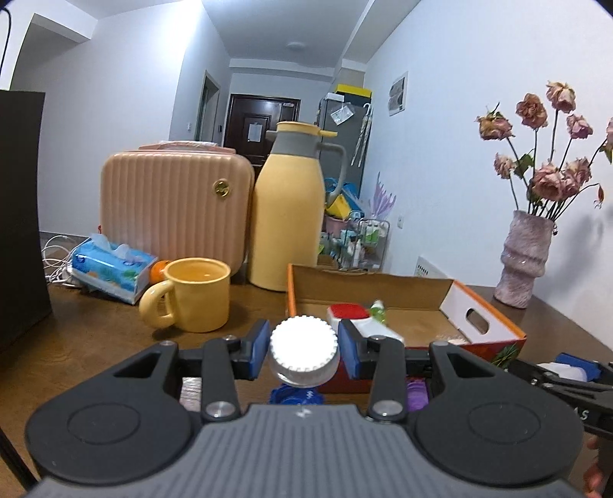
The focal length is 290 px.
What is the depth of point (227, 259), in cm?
51.5
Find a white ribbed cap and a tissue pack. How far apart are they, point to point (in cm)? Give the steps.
White ribbed cap: pixel (303, 343), depth ≈ 13.4 cm
Tissue pack: pixel (124, 279), depth ≈ 38.1 cm
Gap in the image plane ≈ 27.9 cm
Depth gap = 38.1 - 13.4 = 24.7 cm
Distance = √(gap in the image plane² + depth gap²) = √(27.9² + 24.7²) = 37.3 cm
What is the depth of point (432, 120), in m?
1.527
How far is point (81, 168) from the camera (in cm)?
226.5
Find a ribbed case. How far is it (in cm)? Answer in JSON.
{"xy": [160, 203], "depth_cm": 46.8}
